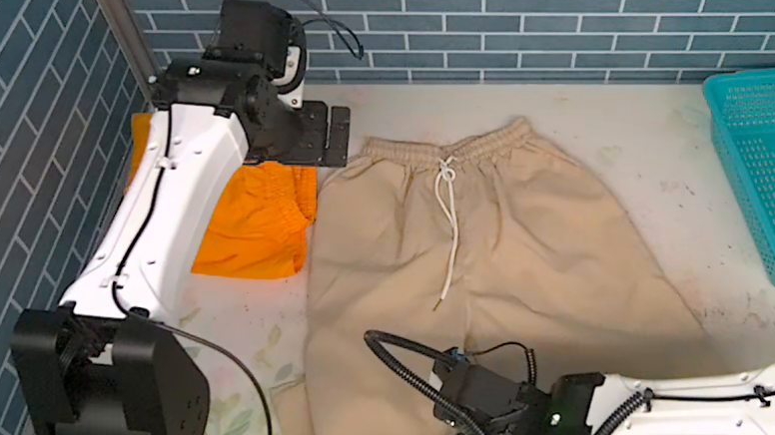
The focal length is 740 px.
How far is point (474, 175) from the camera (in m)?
1.103
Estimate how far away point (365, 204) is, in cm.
106.7
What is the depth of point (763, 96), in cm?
114.7
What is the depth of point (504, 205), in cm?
105.3
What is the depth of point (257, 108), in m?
0.607
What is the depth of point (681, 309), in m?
0.969
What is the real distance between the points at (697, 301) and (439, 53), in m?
0.576
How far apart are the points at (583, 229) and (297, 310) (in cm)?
41.0
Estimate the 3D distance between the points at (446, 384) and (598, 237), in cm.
40.9
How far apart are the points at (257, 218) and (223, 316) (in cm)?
13.9
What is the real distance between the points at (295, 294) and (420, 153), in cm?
27.8
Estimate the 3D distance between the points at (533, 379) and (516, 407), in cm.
9.1
